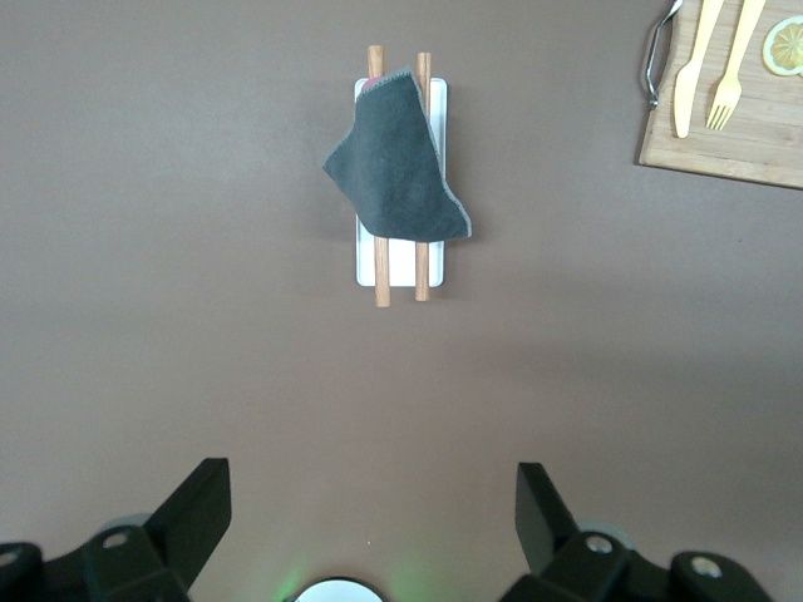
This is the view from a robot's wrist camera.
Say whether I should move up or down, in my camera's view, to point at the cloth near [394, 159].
up
